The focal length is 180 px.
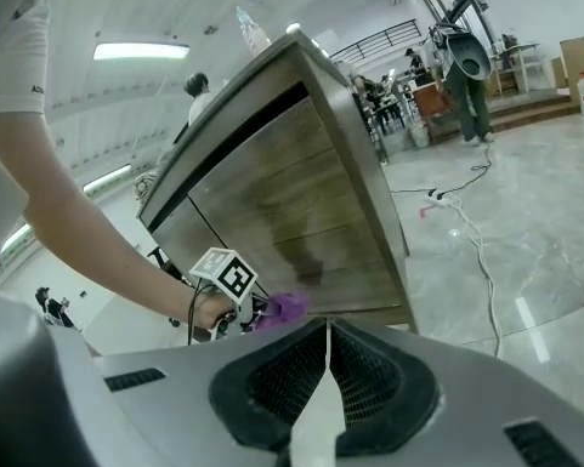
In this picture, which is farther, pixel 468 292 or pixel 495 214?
pixel 495 214

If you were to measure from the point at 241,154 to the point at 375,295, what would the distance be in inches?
15.67

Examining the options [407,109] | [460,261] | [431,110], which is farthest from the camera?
[407,109]

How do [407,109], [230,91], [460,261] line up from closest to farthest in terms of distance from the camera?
[230,91]
[460,261]
[407,109]

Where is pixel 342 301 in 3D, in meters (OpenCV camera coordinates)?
(0.122, 0.170, 0.429)

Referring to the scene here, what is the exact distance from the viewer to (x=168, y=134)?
12.440ft

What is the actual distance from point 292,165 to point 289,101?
96 mm

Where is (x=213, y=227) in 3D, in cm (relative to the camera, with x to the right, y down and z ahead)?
(-20.1, -1.5, 46.5)

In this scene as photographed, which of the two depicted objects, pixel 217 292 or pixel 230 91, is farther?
pixel 217 292

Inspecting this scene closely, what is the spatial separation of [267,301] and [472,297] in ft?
2.05

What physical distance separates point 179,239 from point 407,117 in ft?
10.74

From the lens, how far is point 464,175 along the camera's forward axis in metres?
0.94

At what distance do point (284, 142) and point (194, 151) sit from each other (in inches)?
7.99

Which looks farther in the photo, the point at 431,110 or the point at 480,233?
the point at 431,110

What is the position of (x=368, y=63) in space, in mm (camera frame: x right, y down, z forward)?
(1503, -3765, 2911)

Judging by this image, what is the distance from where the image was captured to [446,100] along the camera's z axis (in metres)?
1.43

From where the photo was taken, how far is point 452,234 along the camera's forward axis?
647 mm

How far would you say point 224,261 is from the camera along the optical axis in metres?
0.30

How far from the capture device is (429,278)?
57.2cm

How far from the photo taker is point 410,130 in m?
1.95

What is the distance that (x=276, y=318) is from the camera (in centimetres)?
38.4

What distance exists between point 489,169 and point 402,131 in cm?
173.2

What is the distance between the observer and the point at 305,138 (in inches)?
9.84
